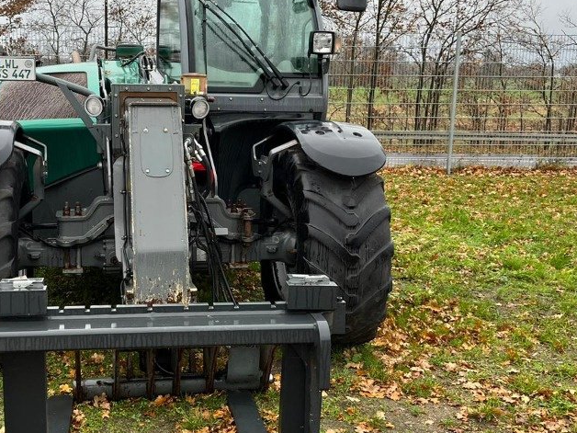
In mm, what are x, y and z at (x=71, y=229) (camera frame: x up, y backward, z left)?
(-75, -4076, 1264)

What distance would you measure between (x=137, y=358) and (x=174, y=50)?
2128 mm

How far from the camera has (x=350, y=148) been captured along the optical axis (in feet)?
13.8

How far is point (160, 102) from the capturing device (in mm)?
3604

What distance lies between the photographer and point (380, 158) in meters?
4.23

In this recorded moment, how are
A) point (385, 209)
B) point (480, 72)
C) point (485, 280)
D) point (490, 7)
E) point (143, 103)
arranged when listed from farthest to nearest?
point (490, 7), point (480, 72), point (485, 280), point (385, 209), point (143, 103)

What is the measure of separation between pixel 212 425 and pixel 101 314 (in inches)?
57.6

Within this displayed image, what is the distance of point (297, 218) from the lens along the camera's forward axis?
164 inches

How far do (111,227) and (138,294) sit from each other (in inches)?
38.1

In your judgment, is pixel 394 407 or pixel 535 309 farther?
pixel 535 309

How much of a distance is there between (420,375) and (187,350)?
4.90 ft

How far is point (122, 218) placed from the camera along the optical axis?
11.8ft

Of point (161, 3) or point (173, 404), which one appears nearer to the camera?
point (173, 404)

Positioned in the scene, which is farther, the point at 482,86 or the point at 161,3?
the point at 482,86

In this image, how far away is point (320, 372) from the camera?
8.21 feet

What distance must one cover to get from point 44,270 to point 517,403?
12.5ft

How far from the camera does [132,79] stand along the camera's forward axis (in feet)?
18.4

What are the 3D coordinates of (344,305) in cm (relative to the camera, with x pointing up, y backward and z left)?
(-32, -260, -19)

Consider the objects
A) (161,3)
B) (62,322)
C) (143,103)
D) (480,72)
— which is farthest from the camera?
(480,72)

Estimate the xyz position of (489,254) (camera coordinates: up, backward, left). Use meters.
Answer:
(-0.37, -7.37, -1.97)

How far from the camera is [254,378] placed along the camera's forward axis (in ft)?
12.6

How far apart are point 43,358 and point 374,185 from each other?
234 cm

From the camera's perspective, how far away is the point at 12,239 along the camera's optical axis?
3.71 metres
